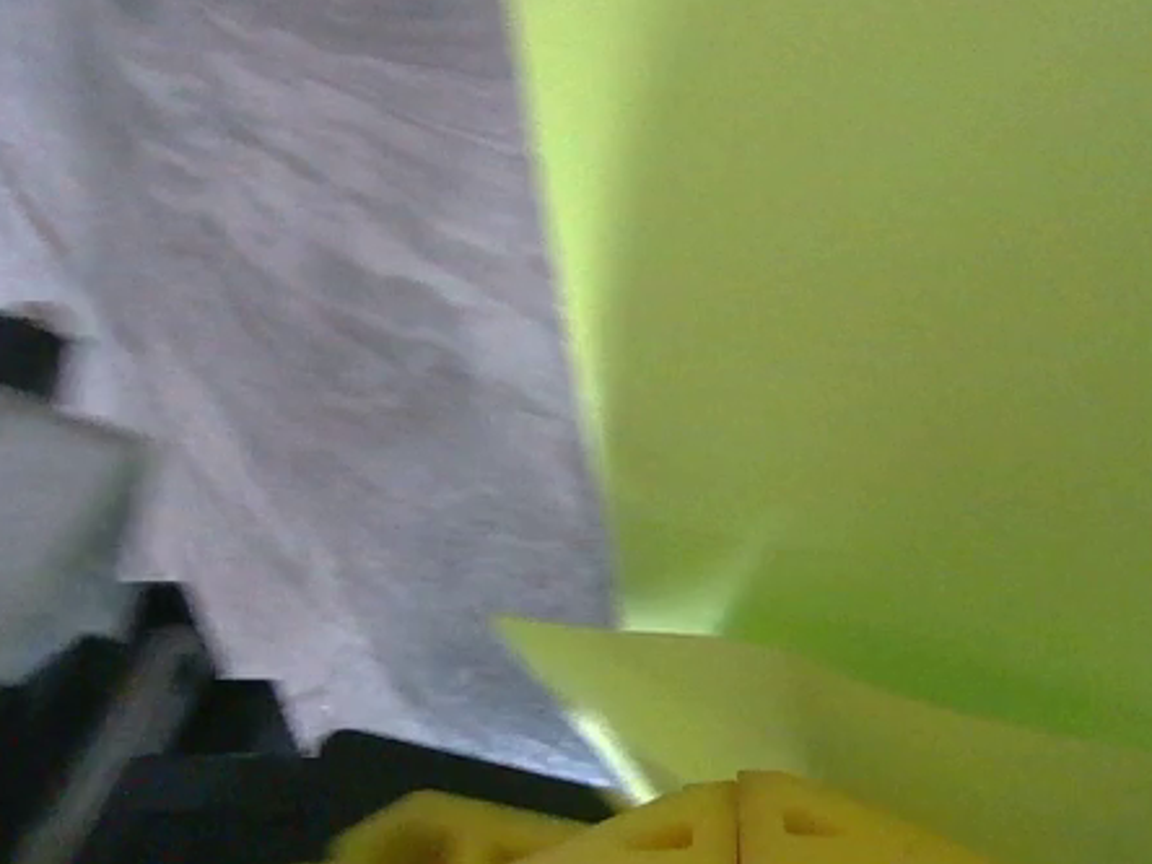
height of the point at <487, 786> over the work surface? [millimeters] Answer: ~22 mm
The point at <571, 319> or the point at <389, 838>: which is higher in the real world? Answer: The point at <389, 838>
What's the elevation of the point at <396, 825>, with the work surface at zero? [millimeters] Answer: ~34 mm
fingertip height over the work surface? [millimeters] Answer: ~21 mm
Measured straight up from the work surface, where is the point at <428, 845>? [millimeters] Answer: ~31 mm
